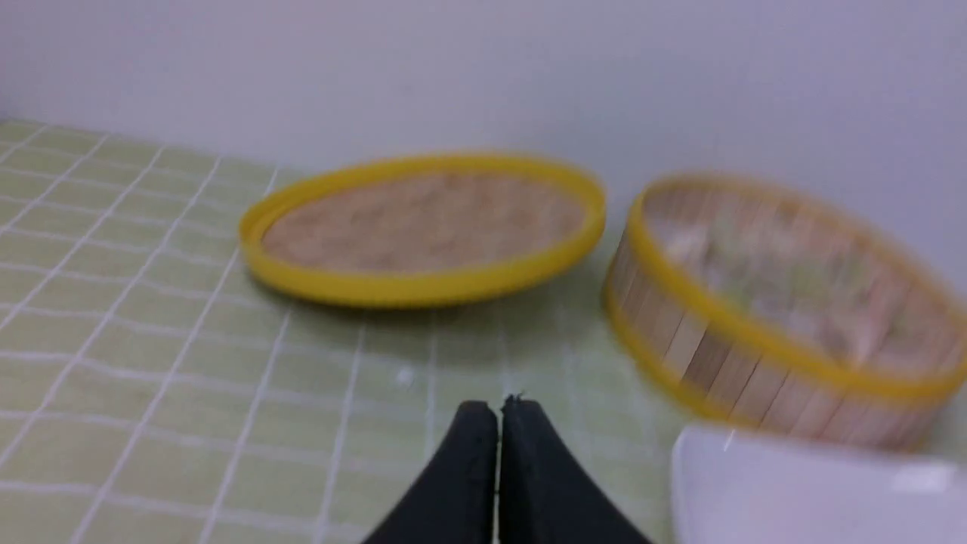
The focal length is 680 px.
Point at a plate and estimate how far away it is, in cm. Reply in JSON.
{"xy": [441, 288], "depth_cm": 38.4}
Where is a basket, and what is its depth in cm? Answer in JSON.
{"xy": [760, 382], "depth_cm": 42.8}
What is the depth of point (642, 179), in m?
0.636
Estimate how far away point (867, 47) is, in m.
0.577
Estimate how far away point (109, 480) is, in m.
0.309
